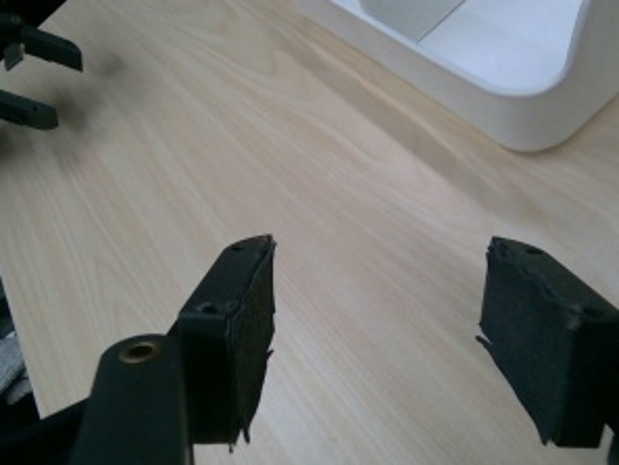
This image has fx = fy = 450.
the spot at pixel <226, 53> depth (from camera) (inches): 13.3
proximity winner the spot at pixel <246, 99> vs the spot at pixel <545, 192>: spot at pixel <545, 192>
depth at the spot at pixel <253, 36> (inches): 13.0
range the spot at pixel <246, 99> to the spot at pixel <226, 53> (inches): 2.3
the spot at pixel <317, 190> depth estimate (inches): 9.6
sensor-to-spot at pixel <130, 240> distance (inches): 11.5
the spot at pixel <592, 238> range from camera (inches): 6.8
